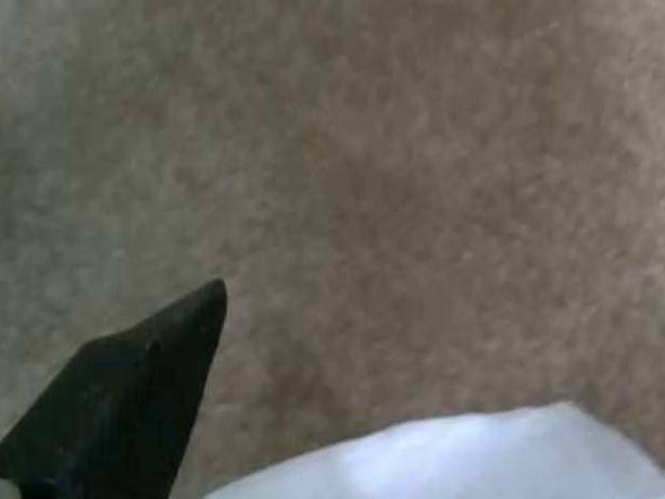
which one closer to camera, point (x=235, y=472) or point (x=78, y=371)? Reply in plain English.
It looks like point (x=78, y=371) is nearer.
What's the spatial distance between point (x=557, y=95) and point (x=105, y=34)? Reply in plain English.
That's roughly 153 millimetres.
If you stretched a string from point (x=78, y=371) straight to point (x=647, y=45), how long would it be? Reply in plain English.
Close to 201 millimetres.
